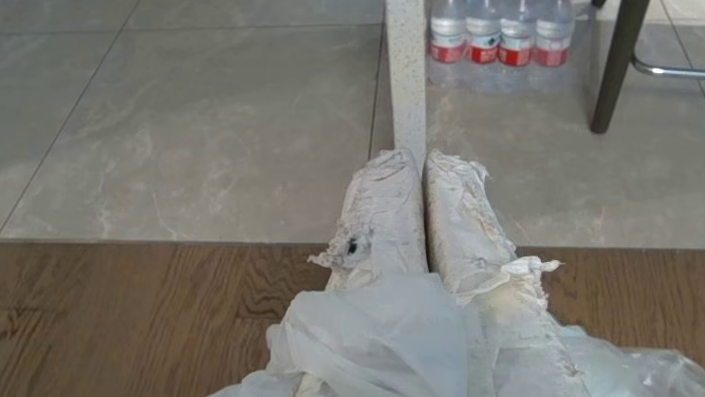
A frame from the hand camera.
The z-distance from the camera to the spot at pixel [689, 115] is one thousand ninety-seven millimetres.
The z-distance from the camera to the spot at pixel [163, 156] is one thousand one hundred forty millimetres.
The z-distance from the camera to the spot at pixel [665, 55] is one thousand two hundred twenty-two millimetres.
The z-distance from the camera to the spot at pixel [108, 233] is one thousand twenty millimetres.
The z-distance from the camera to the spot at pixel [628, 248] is nine hundred thirteen millimetres.
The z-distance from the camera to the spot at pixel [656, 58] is one thousand two hundred fourteen millimetres.
